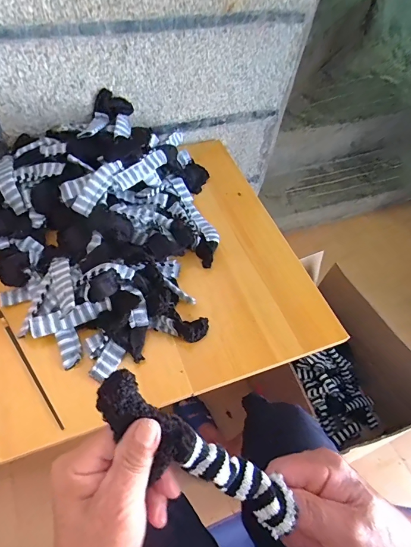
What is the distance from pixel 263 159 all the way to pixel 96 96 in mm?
553

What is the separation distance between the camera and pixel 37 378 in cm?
53.7

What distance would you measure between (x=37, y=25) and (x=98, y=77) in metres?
0.133

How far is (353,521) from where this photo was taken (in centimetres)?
23.9

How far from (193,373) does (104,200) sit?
0.362m

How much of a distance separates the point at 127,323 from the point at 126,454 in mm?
365

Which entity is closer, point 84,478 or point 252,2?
point 84,478

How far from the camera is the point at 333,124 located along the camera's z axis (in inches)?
66.48

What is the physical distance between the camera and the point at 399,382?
91.3 cm

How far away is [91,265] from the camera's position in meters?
0.629

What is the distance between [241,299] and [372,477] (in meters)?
0.811

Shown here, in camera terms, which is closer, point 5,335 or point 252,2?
point 5,335

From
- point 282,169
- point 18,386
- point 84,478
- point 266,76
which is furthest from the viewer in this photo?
point 282,169

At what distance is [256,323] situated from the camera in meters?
0.634

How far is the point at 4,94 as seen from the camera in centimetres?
69.0

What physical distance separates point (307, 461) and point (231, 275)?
0.442 metres

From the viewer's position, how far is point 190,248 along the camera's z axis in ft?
2.325

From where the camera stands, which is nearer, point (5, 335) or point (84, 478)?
point (84, 478)

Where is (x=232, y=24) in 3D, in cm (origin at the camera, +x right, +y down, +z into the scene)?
(5.7, -54.0, 78.6)

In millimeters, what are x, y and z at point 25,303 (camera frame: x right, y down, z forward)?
(-318, 53, 612)

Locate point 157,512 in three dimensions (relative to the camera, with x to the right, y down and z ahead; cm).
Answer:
(-3.3, 16.6, 23.7)

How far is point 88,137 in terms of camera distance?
0.685 metres

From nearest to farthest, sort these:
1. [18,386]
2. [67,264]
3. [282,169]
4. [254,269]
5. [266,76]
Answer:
1. [18,386]
2. [67,264]
3. [254,269]
4. [266,76]
5. [282,169]
